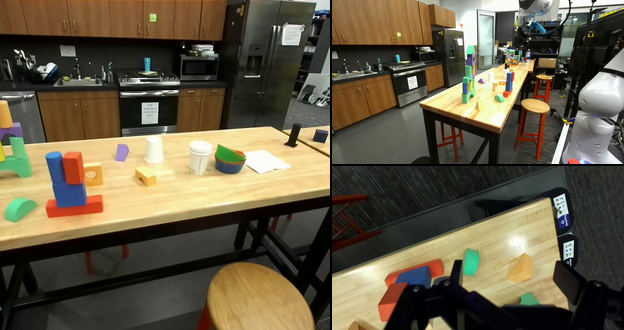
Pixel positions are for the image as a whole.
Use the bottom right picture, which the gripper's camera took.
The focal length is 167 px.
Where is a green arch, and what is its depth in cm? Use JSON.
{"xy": [528, 299], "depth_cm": 55.0}
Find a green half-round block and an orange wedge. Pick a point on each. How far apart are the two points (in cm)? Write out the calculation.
Green half-round block: pixel (471, 262), depth ≈ 47.0 cm
Orange wedge: pixel (523, 269), depth ≈ 49.5 cm
Offset in the image plane ≈ 15.4 cm
Depth offset = 49.5 - 47.0 = 2.5 cm
Total distance = √(offset in the image plane² + depth offset²) = √(15.4² + 2.5²) = 15.6 cm
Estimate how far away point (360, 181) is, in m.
1.23
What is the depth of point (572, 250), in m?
1.13
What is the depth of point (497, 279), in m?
0.55
